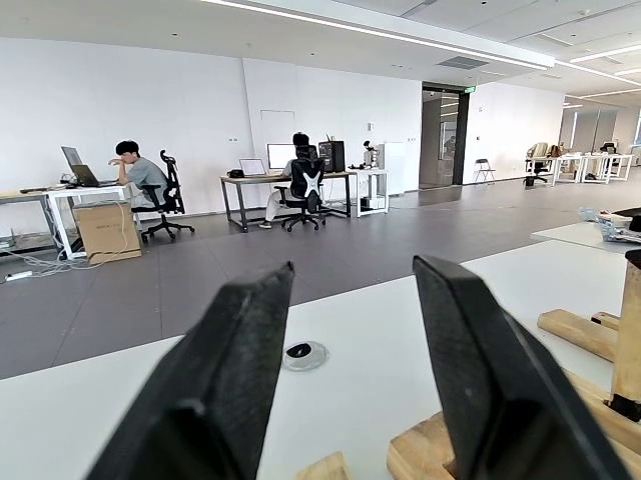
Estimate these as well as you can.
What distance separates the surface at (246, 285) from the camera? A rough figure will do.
It's about 7 centimetres away.
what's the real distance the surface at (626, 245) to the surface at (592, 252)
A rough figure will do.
It comes to 9 centimetres.
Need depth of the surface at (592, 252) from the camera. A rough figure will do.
That's 83 centimetres.
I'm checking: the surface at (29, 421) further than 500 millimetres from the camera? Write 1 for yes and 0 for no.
0
